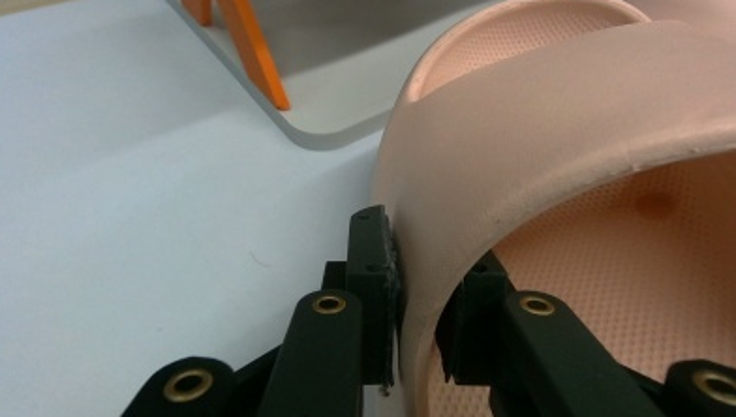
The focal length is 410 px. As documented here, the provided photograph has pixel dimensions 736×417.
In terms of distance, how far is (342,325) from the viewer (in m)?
0.066

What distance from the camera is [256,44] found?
20.8 centimetres

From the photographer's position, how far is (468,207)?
0.074 meters

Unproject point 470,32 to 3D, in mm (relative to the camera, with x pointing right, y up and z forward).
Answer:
(36, 62, 145)

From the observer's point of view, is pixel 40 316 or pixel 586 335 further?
pixel 40 316

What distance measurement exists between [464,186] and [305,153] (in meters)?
0.152

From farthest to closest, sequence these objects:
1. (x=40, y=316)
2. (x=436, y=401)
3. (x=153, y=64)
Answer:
(x=153, y=64), (x=40, y=316), (x=436, y=401)

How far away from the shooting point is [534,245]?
170mm

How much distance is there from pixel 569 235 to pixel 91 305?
198mm

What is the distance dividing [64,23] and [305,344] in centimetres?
35.0

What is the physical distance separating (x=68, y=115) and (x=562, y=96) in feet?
0.859

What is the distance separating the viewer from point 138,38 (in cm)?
28.5

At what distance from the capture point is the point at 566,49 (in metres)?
0.090

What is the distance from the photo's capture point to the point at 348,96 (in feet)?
0.780

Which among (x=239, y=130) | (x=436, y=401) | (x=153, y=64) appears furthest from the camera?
(x=153, y=64)

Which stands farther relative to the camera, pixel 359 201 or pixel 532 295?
pixel 359 201

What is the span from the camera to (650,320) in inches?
5.42

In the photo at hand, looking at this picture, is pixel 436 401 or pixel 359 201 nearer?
pixel 436 401

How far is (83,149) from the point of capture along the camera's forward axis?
0.217 m

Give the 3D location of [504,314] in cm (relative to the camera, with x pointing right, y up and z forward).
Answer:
(2.4, -1.9, 7.1)

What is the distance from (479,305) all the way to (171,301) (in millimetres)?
135

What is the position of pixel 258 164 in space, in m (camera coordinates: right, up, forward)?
(-0.057, 0.023, 0.213)

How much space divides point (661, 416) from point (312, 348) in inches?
1.76
